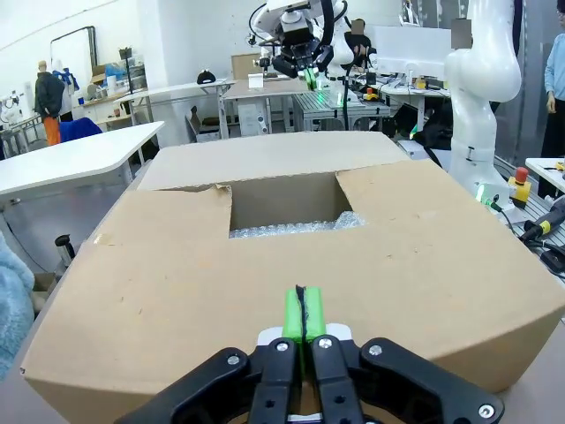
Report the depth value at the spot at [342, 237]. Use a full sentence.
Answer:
The spot at [342, 237] is at a depth of 8.9 inches.
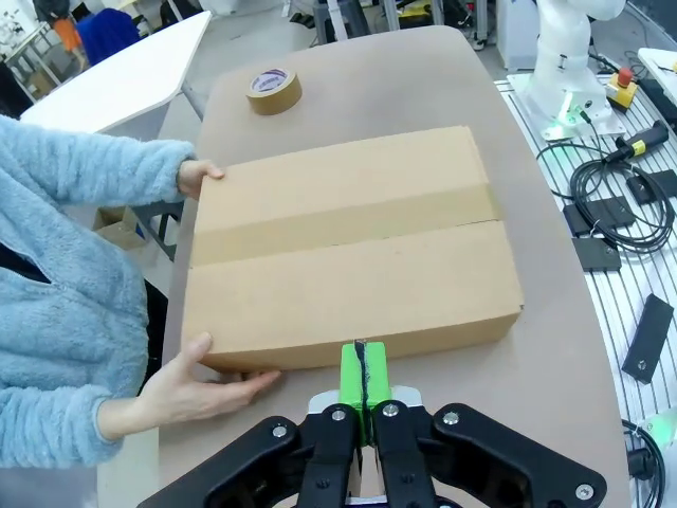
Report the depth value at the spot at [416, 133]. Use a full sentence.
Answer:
The spot at [416, 133] is at a depth of 18.3 inches.
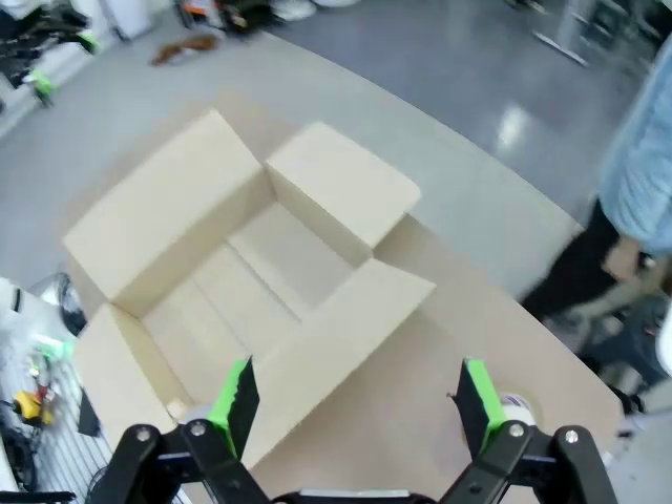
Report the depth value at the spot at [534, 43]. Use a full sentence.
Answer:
The spot at [534, 43] is at a depth of 92.1 inches.
